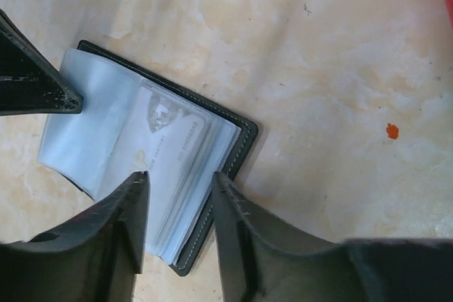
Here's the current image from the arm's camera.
What lateral offset separates the black cover at pixel (x=247, y=137) from the gripper's fingertips?
Answer:
Should be 38 mm to the right.
Along the direction of approach, how far does the black cover at pixel (x=247, y=137) lie ahead of the tips?
Answer:
The black cover at pixel (x=247, y=137): 28 mm.
